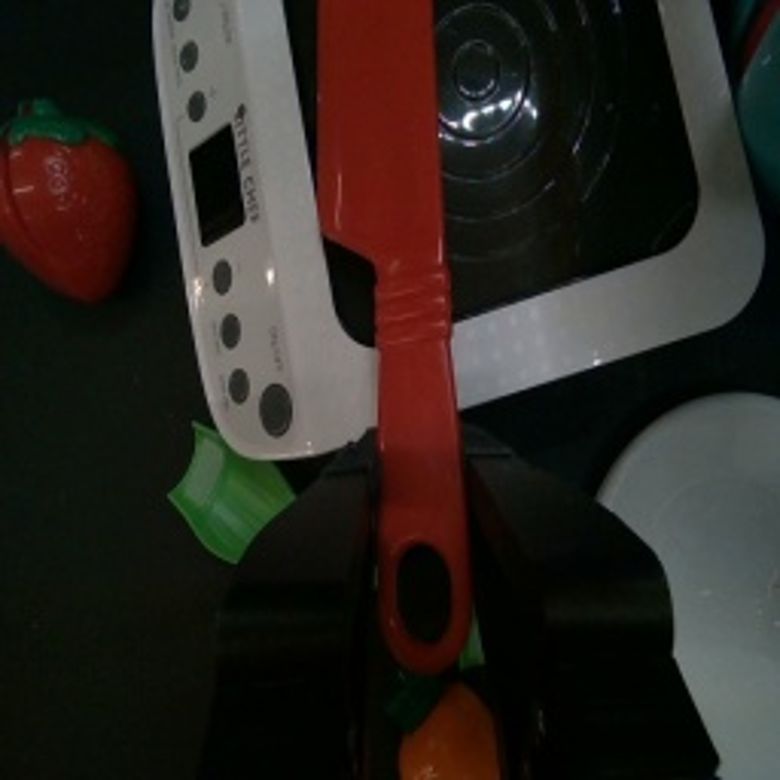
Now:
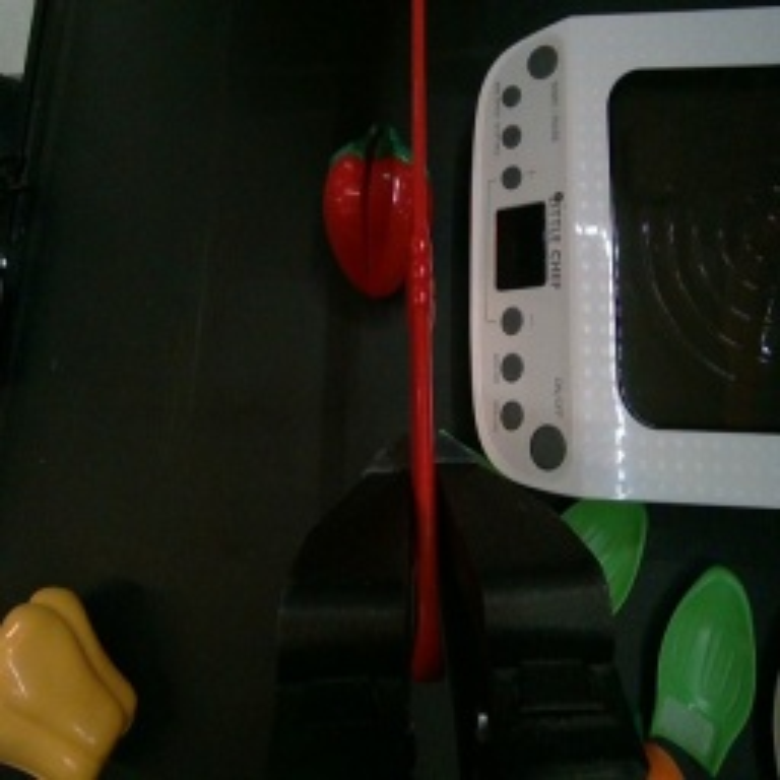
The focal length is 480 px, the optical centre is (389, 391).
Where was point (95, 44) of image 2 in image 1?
out of view
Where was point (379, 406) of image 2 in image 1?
[128, 419]
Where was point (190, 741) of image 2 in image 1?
out of view
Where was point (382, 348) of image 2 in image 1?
[122, 354]
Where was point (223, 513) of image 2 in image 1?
out of view
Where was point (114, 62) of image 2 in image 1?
out of view
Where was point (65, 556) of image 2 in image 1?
out of view
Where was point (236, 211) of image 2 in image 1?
out of view
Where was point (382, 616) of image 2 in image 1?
on the gripper
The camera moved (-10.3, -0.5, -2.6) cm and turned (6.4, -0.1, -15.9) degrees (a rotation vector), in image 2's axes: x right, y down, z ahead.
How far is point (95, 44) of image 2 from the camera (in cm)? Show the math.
In image 1: out of view, so can't triangulate
Depth ≈ 28.6 cm
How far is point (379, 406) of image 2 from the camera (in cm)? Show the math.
In image 1: (128, 419)
Lens distortion: small
With the camera's turn undone = (128, 419) rotated by (-6.4, 0.1, 15.9) degrees = (123, 399)
Disparity in x = 123 - 379 = -256 px
Pixels from centre = 123 - 389 = -266 px
Depth = (focal length · move right - pixels from centre · move ahead) / disparity = (480 · (-10.3) - (-266) · (-2.6)) / (-256) = (-4944 - 691.6) / (-256) = -5635.6 / (-256) = 22.0 cm
